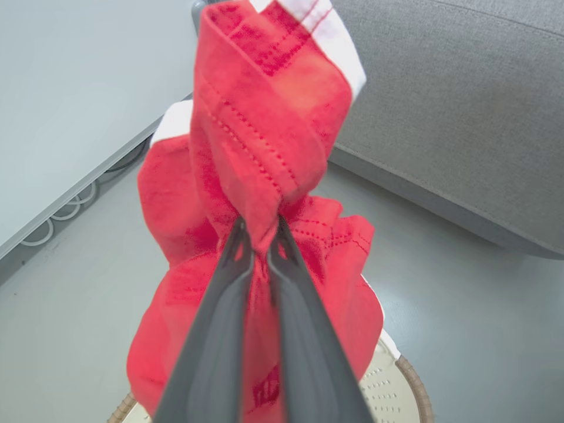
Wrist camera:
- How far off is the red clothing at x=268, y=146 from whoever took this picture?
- about 88 millimetres
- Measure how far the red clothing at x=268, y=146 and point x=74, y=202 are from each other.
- about 627 millimetres
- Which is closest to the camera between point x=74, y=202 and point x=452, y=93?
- point x=452, y=93
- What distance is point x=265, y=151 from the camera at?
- about 88 millimetres
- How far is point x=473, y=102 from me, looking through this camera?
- about 306 millimetres
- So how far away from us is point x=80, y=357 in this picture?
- about 424 millimetres
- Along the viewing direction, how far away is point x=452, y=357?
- about 414 millimetres
